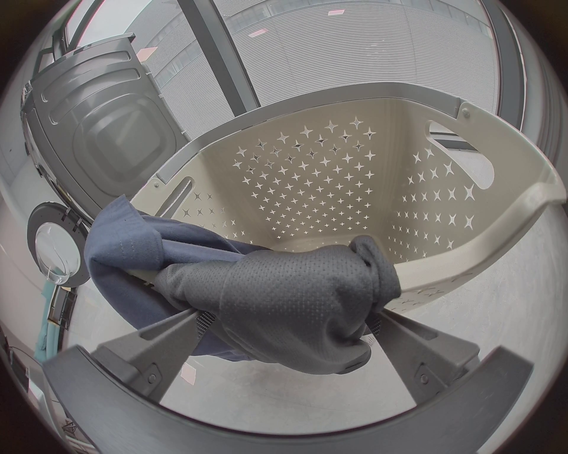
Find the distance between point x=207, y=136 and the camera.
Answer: 23.0 cm
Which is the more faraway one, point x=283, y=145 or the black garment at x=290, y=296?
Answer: point x=283, y=145
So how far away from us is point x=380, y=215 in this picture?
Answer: 31.1 cm
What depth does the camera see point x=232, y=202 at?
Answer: 32.0 cm
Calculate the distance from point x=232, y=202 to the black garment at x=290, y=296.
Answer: 30.3 cm
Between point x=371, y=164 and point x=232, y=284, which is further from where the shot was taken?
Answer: point x=371, y=164
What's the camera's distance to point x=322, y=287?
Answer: 4.8 cm
